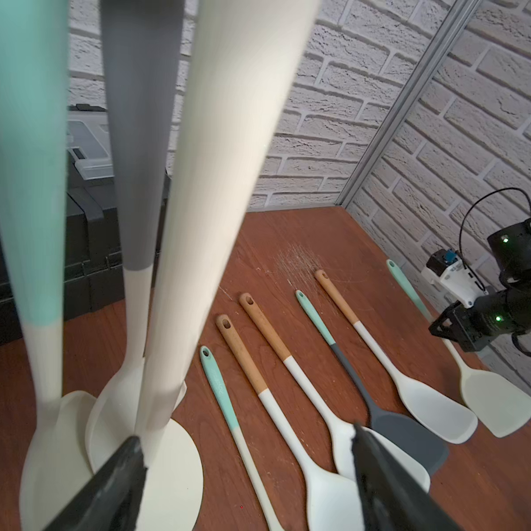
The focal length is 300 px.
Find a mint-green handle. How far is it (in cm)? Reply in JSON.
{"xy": [304, 301], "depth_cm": 54.4}
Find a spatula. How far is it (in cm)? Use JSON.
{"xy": [392, 425], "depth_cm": 44.6}
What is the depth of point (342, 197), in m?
0.874
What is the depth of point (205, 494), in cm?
32.2
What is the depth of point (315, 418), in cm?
41.8
